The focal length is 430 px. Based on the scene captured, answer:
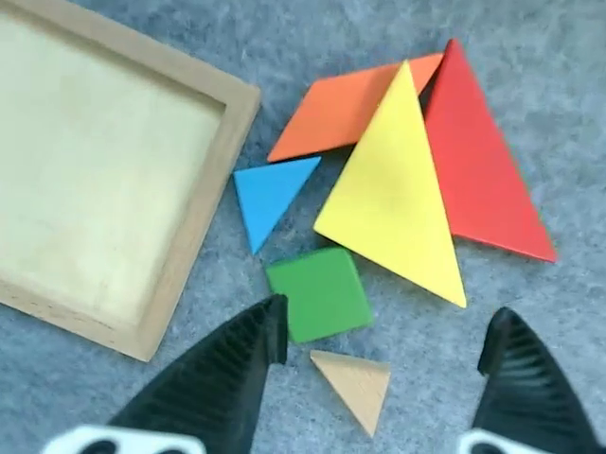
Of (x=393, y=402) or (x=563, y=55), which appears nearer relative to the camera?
(x=563, y=55)

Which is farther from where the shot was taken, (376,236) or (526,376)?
(376,236)

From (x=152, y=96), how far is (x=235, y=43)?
37 mm

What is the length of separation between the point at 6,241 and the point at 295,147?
126mm

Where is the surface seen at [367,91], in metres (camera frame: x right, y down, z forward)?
(0.020, -0.050, 0.156)

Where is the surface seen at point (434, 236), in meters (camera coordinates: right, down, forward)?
(0.045, 0.004, 0.160)

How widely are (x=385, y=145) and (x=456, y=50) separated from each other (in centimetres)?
4.3

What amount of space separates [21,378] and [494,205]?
21.4 centimetres

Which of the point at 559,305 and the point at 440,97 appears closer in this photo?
the point at 440,97

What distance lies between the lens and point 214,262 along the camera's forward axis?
17.8 cm

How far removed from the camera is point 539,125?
0.545 ft

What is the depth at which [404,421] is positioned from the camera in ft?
0.633

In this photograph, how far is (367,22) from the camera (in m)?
0.159

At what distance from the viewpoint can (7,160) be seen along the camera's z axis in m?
0.170

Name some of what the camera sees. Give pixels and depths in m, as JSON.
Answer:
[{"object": "big red triangle", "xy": [483, 181], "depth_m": 0.164}, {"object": "small blue triangle", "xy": [270, 194], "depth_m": 0.165}, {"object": "big yellow triangle", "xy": [398, 199], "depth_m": 0.159}, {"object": "green square", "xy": [319, 292], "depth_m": 0.170}, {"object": "small wood-coloured triangle", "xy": [359, 383], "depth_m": 0.180}]

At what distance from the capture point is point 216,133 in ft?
0.524

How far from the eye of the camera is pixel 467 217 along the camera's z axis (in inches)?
6.53

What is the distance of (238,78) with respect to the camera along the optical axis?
0.163 m
